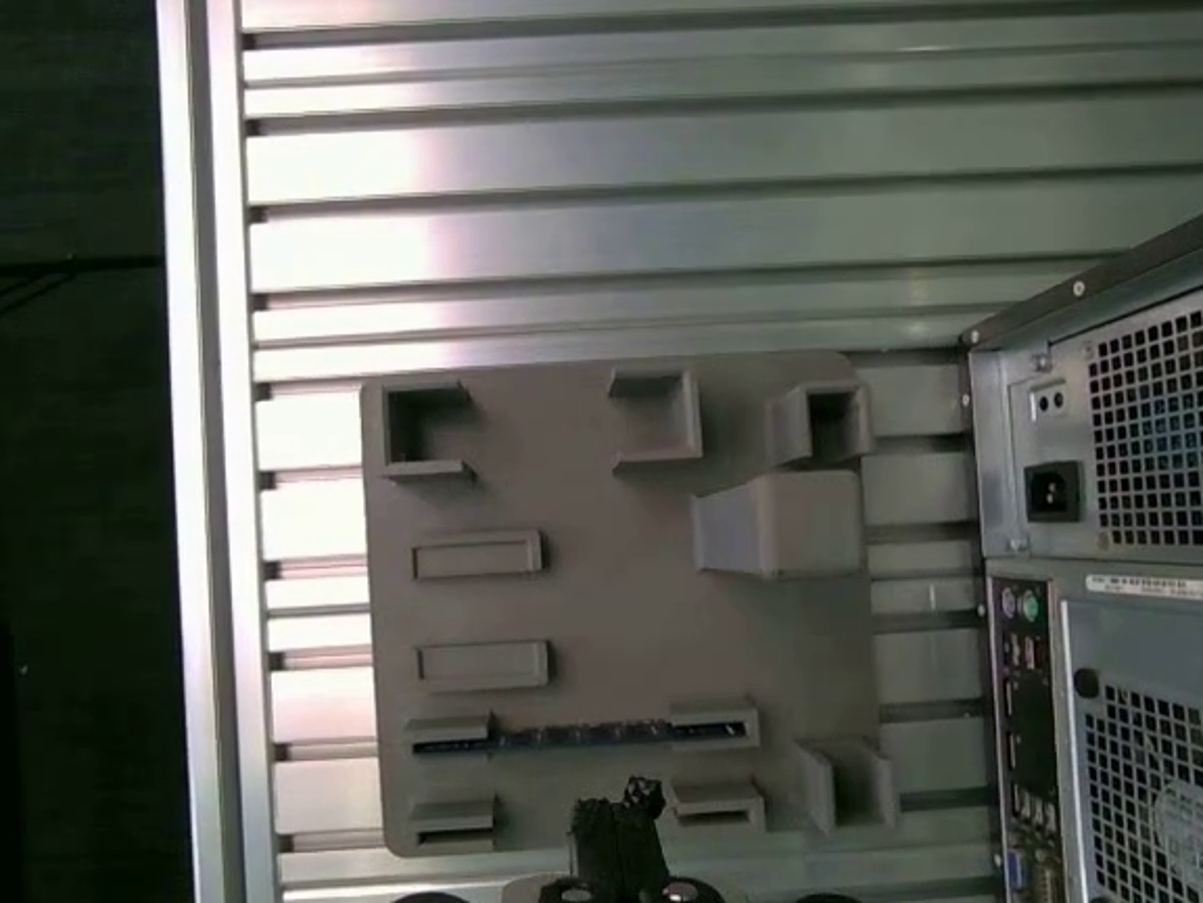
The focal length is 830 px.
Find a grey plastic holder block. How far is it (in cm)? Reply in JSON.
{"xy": [792, 523], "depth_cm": 22.2}
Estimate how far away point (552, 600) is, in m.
0.358
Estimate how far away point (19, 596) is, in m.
1.175
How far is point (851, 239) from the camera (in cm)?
37.3
